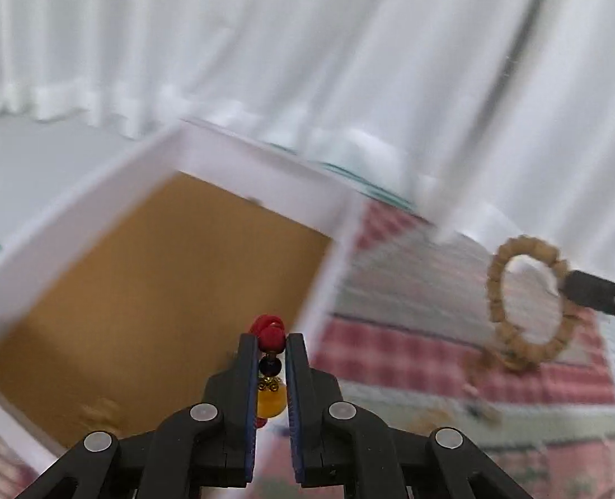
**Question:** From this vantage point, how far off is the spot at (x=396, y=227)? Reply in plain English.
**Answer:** Its depth is about 24.1 inches.

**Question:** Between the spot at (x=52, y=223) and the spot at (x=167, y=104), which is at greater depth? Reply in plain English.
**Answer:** The spot at (x=167, y=104) is farther.

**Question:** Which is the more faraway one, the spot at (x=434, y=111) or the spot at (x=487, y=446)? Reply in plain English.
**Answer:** It's the spot at (x=434, y=111).

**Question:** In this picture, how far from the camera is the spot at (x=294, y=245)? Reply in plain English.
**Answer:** It's 19.8 inches away.

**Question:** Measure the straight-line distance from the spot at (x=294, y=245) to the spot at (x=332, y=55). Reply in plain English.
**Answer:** roughly 12.8 inches

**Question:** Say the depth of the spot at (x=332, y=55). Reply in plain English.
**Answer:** Its depth is about 20.3 inches.

